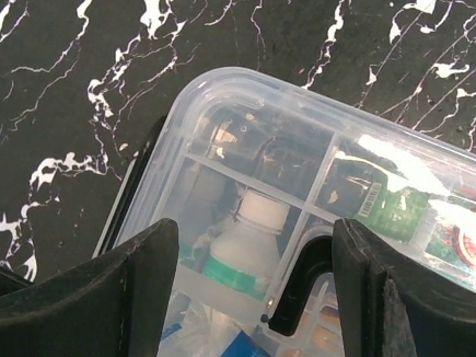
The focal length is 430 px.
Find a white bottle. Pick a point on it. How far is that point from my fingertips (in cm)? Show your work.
Where the fingertips would meet: at (254, 226), depth ~ 14.9 cm
White bottle: at (244, 258), depth ~ 16.2 cm
Forward = object depth - fingertip depth = 16.2 - 14.9 = 1.3 cm
Right of the fingertips ~ -0.4 cm
Down from the fingertips ~ 1.4 cm
Straight-line distance = sqrt(forward**2 + right**2 + down**2) = sqrt(1.3**2 + (-0.4)**2 + 1.4**2) = 2.0 cm
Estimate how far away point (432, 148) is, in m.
0.15
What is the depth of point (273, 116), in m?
0.16
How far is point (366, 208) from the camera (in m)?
0.16
